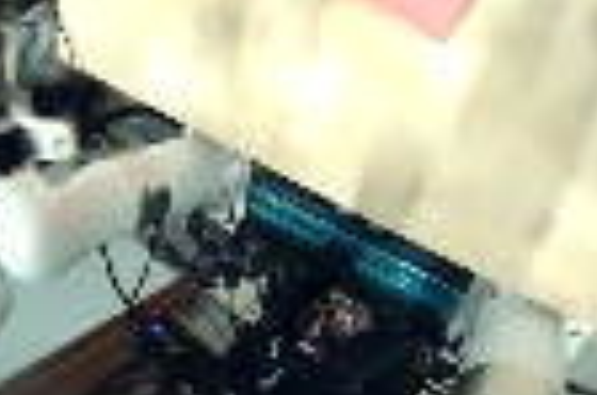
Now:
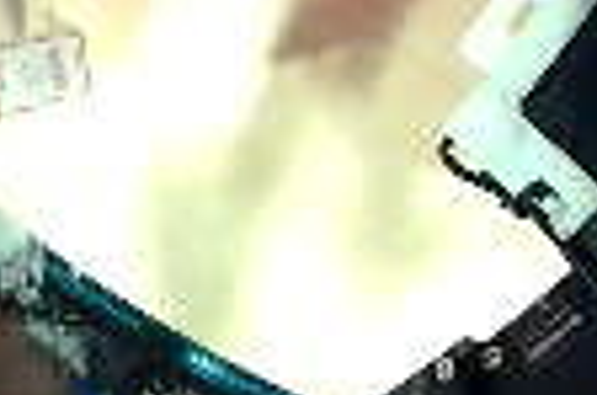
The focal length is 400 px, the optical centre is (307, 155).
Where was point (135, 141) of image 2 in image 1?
[343, 67]
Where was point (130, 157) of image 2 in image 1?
[338, 79]
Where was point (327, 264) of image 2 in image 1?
[475, 132]
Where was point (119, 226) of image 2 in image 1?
[326, 133]
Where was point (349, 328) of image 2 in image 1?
[492, 184]
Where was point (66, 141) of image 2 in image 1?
[290, 78]
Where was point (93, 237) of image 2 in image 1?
[303, 147]
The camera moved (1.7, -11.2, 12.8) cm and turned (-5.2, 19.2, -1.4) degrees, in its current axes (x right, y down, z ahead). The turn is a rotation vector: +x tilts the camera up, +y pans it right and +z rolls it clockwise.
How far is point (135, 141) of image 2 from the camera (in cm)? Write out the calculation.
Same point in image 1: (343, 67)
Lens distortion: too large to triangulate
Depth ~ 23.8 cm
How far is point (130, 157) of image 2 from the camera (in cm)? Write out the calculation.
Same point in image 1: (338, 79)
Lens distortion: too large to triangulate
Depth ~ 24.4 cm
